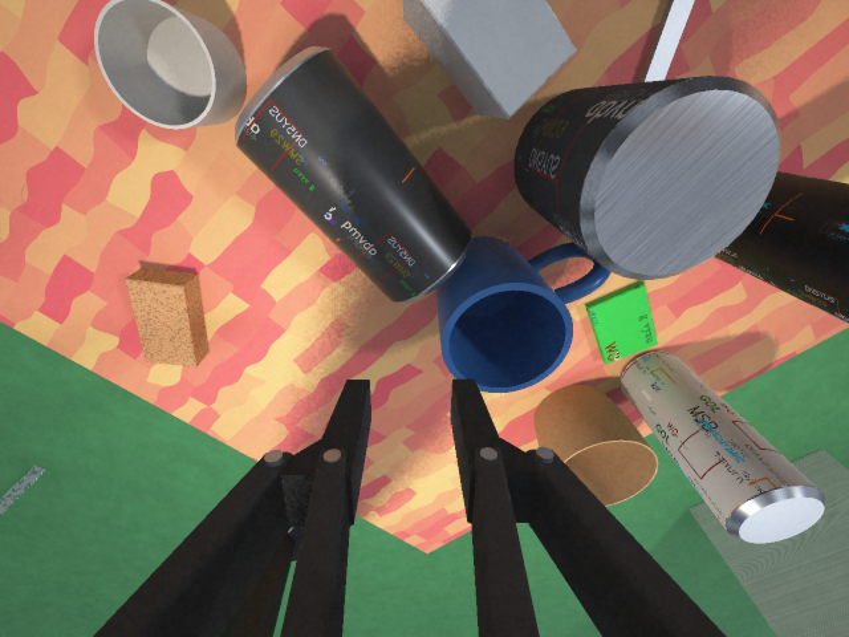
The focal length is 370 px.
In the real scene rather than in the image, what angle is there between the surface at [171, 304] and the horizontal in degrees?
0°.
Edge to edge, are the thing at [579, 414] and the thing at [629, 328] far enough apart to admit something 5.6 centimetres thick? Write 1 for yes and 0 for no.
0
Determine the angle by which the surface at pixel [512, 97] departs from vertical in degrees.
90°.
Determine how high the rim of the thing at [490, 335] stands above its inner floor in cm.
7.8 centimetres.
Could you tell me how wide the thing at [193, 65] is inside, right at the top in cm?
4.8 centimetres.
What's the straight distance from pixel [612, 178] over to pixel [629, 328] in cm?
19.2 centimetres.
